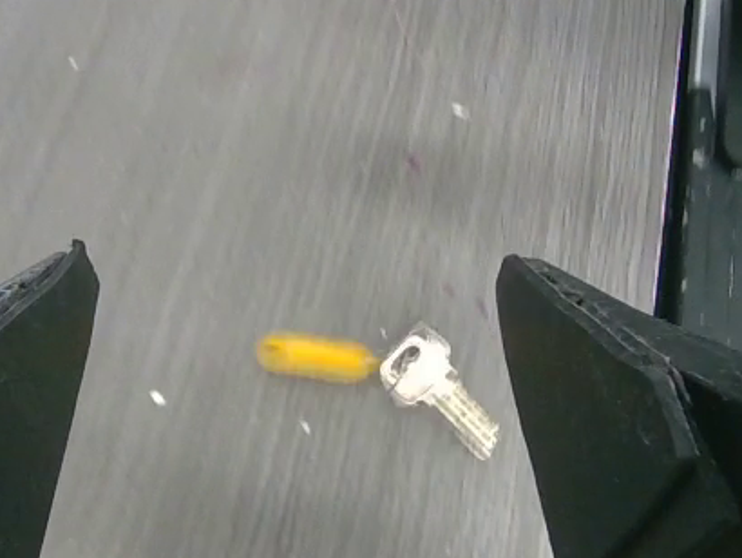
Copying the photo's arrangement of the silver key at (x=442, y=386) and the yellow key at (x=319, y=355) onto a shelf, which side would the silver key at (x=442, y=386) occupy, left or right?
A. left
B. right
-> B
If this image were projected onto a thin translucent screen, which side of the yellow key at (x=319, y=355) would the silver key at (x=442, y=386) seem to be on, right or left, to someone standing beside the projector?
A. right
B. left
-> A
